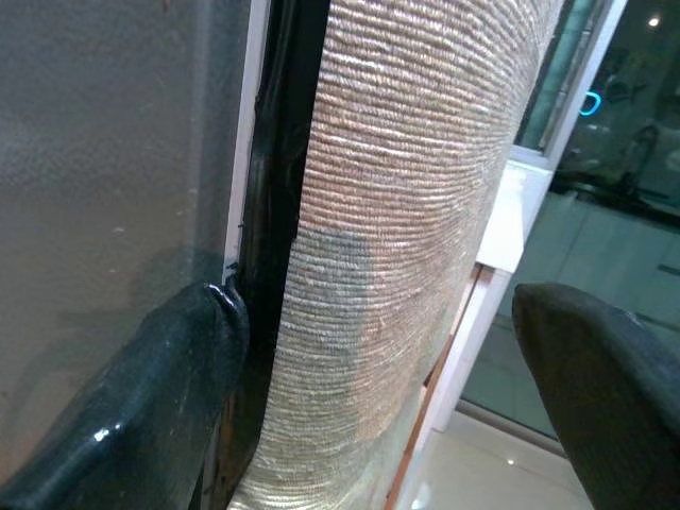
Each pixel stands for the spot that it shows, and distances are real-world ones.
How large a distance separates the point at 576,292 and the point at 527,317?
0.013m

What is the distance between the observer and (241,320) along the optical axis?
9.2cm

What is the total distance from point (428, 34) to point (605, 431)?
7.2 centimetres

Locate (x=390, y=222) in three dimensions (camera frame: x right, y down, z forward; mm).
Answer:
(10, -7, 93)

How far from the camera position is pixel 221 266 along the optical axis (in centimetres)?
9.3

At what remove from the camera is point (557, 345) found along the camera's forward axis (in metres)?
0.084

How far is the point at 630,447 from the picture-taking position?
0.064 metres

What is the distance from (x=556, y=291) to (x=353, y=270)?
0.139ft

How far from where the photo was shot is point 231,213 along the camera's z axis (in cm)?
8.8

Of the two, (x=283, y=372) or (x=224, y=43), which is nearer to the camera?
(x=224, y=43)

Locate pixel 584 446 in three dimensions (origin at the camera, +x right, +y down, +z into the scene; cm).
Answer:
(4.2, 3.3, 7.6)

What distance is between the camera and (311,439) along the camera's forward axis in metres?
0.115

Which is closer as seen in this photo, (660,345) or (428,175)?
(660,345)

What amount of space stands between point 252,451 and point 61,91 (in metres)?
0.087

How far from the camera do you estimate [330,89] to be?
7.8 cm

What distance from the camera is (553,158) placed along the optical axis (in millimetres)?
932
